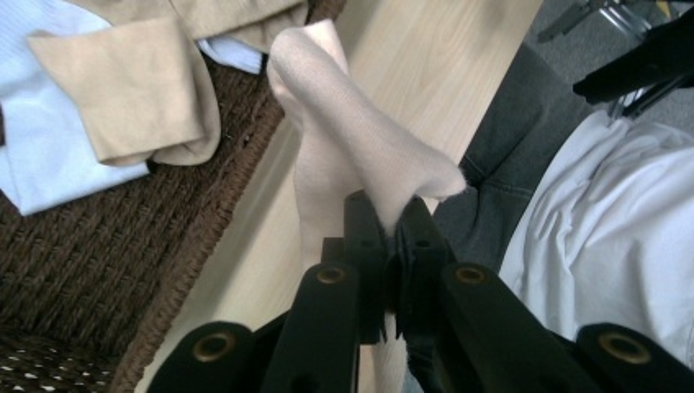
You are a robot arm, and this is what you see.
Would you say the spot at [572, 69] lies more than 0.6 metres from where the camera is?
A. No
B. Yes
B
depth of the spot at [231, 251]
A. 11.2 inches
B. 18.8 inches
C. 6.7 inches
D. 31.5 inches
A
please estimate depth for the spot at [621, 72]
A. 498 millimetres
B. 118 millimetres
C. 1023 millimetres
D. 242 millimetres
A
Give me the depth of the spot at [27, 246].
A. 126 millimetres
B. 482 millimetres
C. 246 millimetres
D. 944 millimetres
C
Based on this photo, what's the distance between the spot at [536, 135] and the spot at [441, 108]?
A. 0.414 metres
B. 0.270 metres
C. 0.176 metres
C
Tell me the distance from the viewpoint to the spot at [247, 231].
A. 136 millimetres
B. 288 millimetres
B
